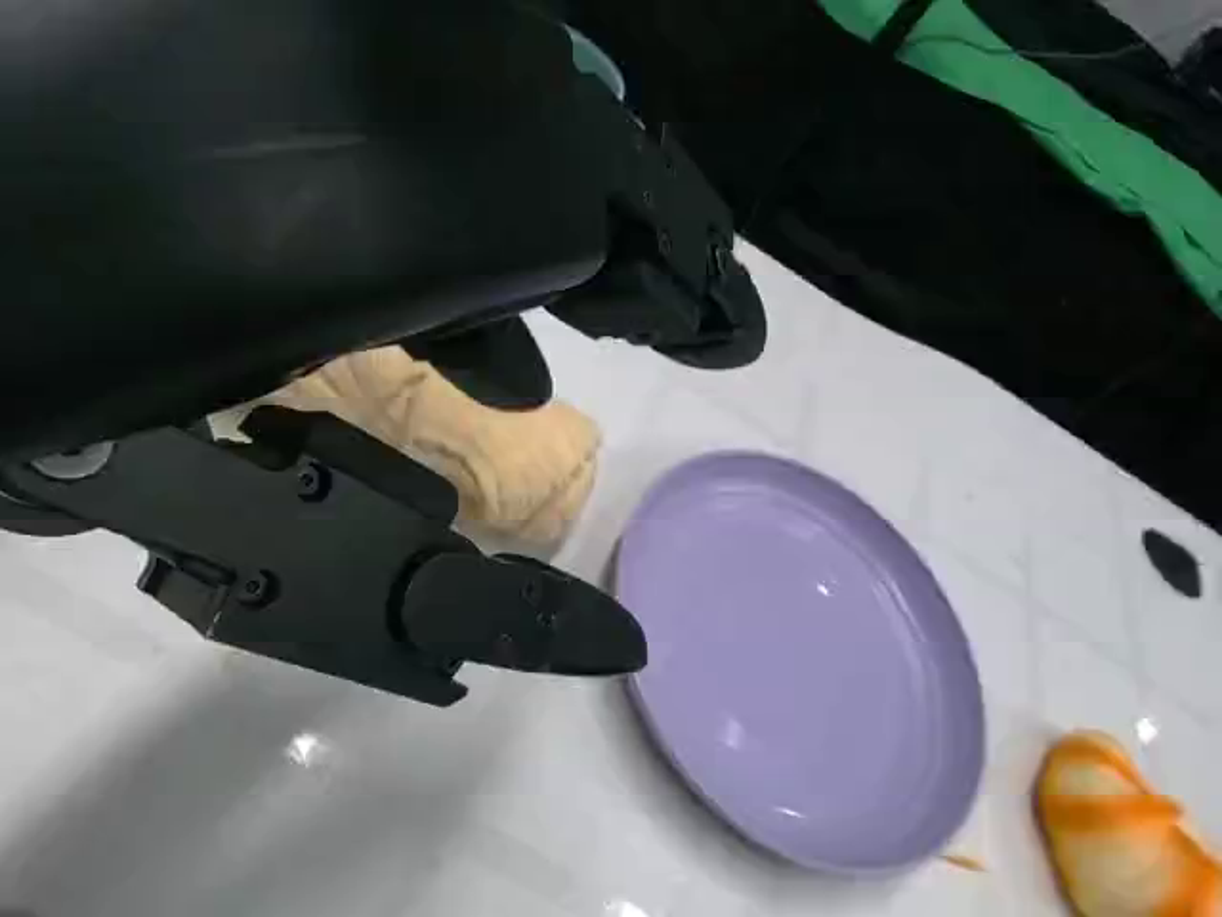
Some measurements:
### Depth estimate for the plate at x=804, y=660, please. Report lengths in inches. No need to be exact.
~14 in

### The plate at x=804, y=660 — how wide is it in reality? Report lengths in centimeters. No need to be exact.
~19 cm

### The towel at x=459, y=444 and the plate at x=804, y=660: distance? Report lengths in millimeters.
~188 mm

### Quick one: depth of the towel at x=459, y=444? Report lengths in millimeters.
~287 mm

